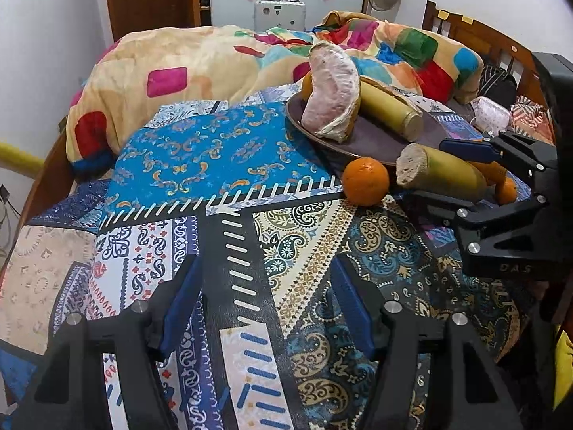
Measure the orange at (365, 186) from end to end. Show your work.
Actual size ≈ 3.6 cm
Opposite edges: (365, 157), (365, 207)
Size in pixels = 207 - 157 = 50 px
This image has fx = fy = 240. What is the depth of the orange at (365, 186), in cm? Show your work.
Distance from the camera = focal length × actual size / size in pixels = 240 × 3.6 / 50 = 17.3 cm
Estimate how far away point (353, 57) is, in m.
0.554
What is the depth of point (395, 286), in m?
0.131
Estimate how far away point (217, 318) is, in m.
0.121
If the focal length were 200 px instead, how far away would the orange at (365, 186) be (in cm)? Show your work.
Distance from the camera = focal length × actual size / size in pixels = 200 × 3.6 / 50 = 14.4 cm
